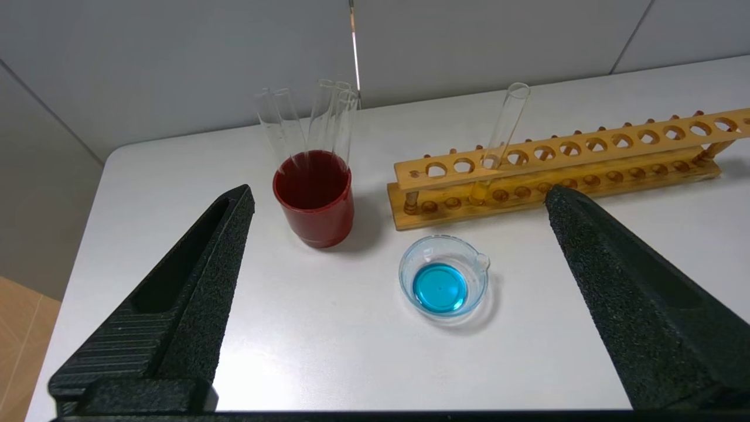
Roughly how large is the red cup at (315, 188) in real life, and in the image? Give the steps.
Real size ≈ 11.1 cm
Edges: (298, 154), (341, 241)
Size in the image = √((341 - 298)² + (241 - 154)²) = 97 px
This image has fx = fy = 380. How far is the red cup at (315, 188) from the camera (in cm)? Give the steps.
Depth = focal length × real size / size in the image = 380 × 11.1 / 97 = 43.5 cm
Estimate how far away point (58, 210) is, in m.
0.664
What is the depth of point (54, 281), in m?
0.880
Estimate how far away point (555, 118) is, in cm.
54.9
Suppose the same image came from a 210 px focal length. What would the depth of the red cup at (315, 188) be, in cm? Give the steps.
Depth = focal length × real size / size in the image = 210 × 11.1 / 97 = 24.0 cm
